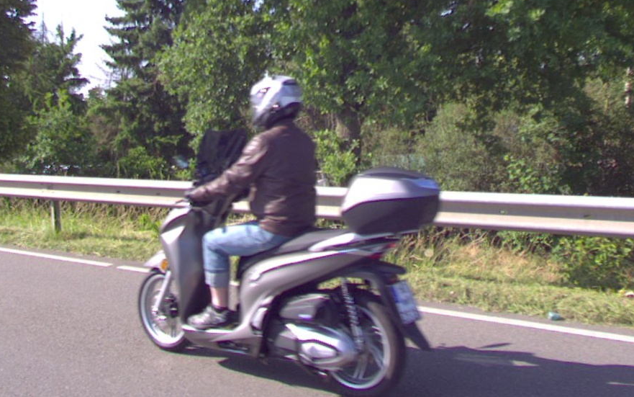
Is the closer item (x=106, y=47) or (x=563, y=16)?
(x=563, y=16)

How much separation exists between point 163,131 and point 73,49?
9.29 m

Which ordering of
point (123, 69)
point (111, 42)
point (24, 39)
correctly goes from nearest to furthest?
point (24, 39), point (123, 69), point (111, 42)

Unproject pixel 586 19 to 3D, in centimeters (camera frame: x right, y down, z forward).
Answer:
(310, -203, 842)

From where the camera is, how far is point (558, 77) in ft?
39.5

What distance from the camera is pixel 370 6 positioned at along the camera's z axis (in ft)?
35.4

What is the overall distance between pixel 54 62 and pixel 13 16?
25412 millimetres

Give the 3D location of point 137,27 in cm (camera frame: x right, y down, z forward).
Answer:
(-1040, -957, 4009)

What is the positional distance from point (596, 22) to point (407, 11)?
3.20 metres

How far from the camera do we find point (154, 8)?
40124mm

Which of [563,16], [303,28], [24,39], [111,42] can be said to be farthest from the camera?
[111,42]

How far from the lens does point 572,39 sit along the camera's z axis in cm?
890

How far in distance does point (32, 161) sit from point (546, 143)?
61.5 ft

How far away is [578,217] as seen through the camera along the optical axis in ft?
54.6

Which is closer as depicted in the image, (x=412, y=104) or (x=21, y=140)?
(x=412, y=104)

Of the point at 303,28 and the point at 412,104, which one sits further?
the point at 303,28

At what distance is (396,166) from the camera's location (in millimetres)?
3494

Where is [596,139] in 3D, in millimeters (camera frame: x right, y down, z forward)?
(5853, -1252, 15643)

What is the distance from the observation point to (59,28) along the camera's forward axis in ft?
144

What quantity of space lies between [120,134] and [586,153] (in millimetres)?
30327

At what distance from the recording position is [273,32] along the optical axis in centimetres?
1128

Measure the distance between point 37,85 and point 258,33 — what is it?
3949 centimetres

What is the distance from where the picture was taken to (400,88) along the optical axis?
9599 millimetres
